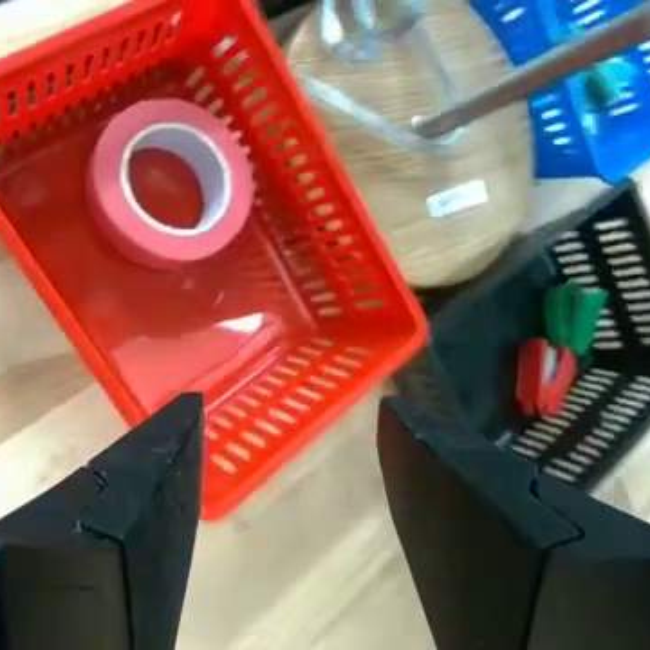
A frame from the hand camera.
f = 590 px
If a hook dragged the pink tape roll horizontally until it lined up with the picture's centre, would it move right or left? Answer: right
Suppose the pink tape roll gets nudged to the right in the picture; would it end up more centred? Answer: yes
